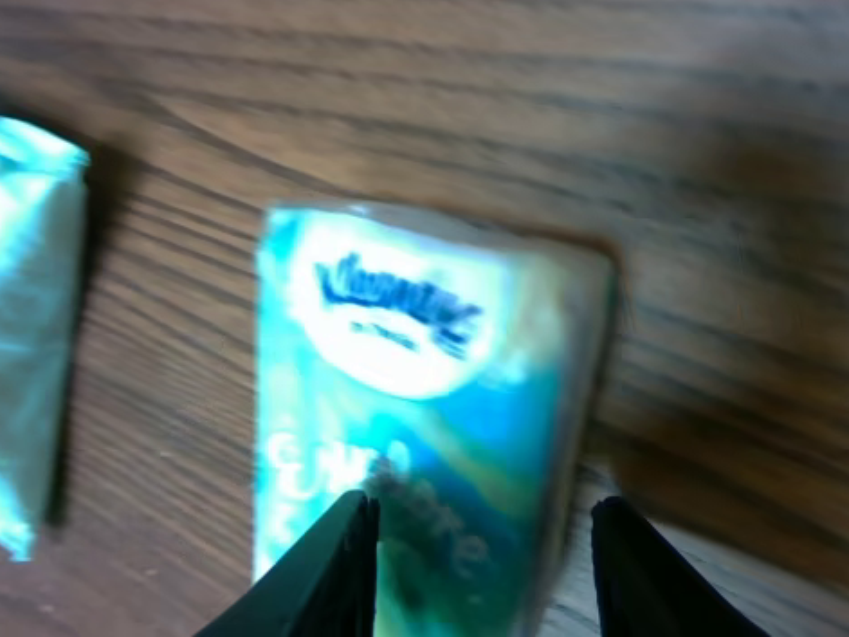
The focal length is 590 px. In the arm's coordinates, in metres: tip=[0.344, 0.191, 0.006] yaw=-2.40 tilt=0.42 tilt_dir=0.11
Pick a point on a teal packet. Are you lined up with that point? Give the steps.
Teal packet: pixel (8, 193)
Spot straight below the gripper: (499, 523)
Gap right in the image ~ -0.104 m
Gap up in the image ~ 0.053 m
Image right, in the arm's axes = (cos(yaw), sin(yaw)) = (cos(-2.40), sin(-2.40)) = (-0.737, -0.675)
Image up, in the arm's axes = (-sin(yaw), cos(yaw)) = (0.675, -0.737)
Move = gap right * image right + gap up * image up = -0.104 * (-0.737, -0.675) + 0.053 * (0.675, -0.737) = (0.112, 0.031) m
Goal = tip + move = (0.344, 0.191) + (0.112, 0.031) = (0.456, 0.222) m
Distance to move = sqrt(0.112**2 + 0.031**2) = 0.116 m
Lined up (within 0.02 m)? 0.116 >= 0.02, so no
